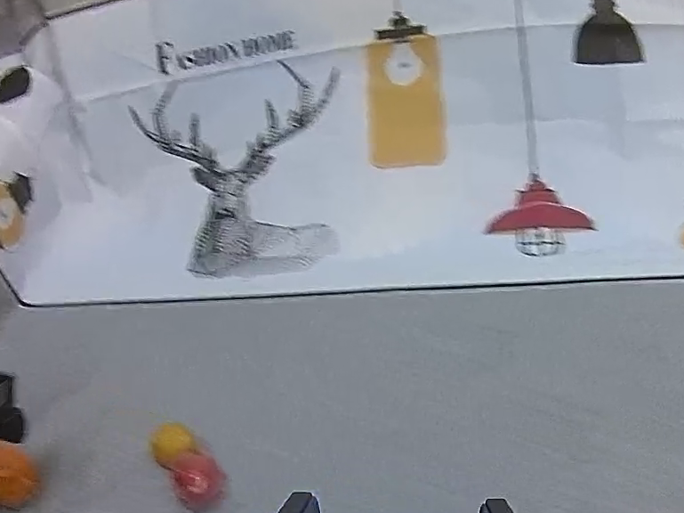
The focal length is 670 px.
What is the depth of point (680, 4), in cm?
44.9
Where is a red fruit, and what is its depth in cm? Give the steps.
Position in the image: (200, 480)
Edge pixels: (184, 452), (211, 506)
Size in the image = √((211 - 184)² + (506 - 452)²) = 60 px
Actual size ≈ 3.3 cm
Distance from the camera = focal length · actual size / size in the image = 670 · 3.3 / 60 = 36.9 cm
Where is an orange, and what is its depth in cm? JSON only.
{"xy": [7, 476], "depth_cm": 34.3}
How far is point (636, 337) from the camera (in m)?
0.394
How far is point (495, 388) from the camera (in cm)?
38.2
